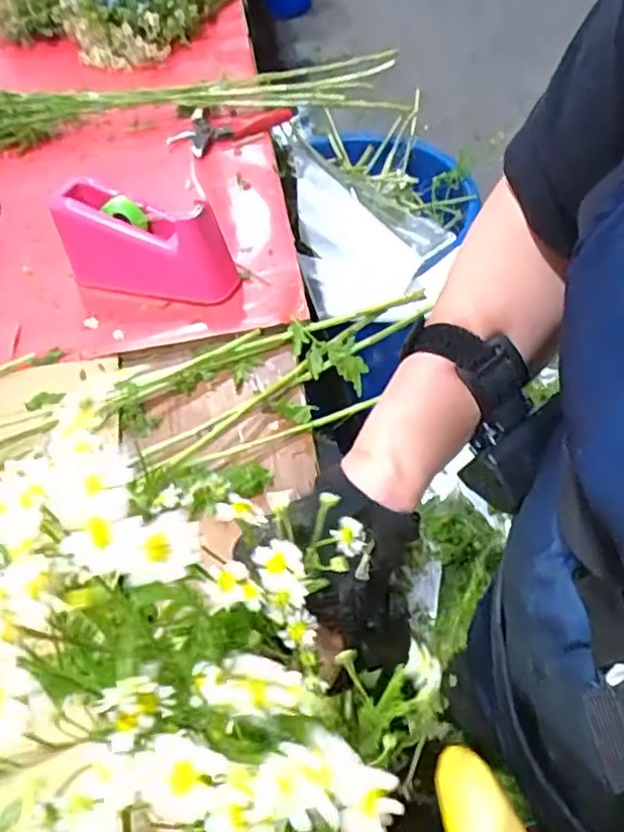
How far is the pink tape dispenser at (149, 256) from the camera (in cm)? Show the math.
Edge pixels: (56, 228), (234, 261)
Physical size ~ 20.6 cm
Size in pixels = sqrt((234 - 56)**2 + (261 - 228)**2) = 181 px
Focal length ~ 650 px
Distance = focal length * physical size / size in pixels = 650 * 20.6 / 181 = 74.0 cm
